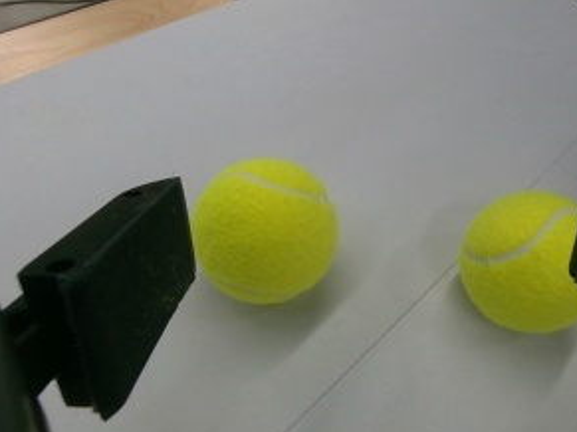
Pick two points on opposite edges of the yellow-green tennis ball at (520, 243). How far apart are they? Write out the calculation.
True size ≈ 6.2 cm
Edge pixels: (515, 194), (529, 332)
Size in pixels = √((529 − 515)² + (332 − 194)²) = 139 px
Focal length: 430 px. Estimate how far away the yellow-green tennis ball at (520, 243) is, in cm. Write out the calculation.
Distance = focal length × true size / size in pixels = 430 × 6.2 / 139 = 19.2 cm
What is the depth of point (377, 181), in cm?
26.9
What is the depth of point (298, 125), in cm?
29.1
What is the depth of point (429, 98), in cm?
32.3
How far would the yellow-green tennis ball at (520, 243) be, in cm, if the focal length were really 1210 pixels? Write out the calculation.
Distance = focal length × true size / size in pixels = 1210 × 6.2 / 139 = 54.0 cm
